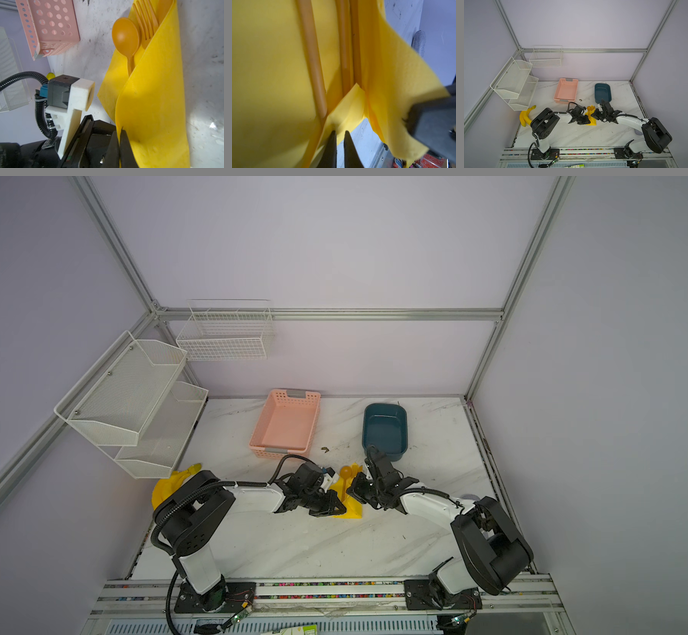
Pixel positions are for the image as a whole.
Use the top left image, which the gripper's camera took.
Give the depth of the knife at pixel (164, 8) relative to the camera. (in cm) About 8.5 cm from the camera.
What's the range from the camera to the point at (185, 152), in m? Roughly 0.101 m.
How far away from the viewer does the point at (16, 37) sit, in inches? 20.4 in or so.
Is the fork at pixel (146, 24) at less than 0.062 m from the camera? no
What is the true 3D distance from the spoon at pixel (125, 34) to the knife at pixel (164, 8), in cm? I get 4.6 cm.
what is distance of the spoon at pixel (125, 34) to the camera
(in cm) Approximately 11.4 cm.
